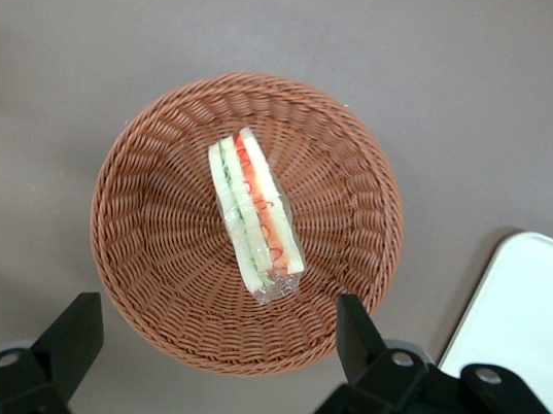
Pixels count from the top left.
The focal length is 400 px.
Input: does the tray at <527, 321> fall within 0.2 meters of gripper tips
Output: no
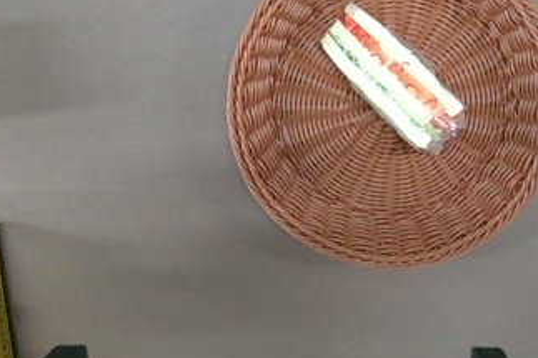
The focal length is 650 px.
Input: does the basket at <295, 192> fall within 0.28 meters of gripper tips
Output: no
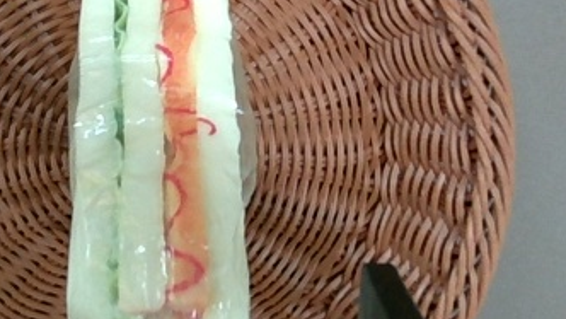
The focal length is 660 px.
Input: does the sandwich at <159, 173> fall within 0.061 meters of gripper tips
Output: yes
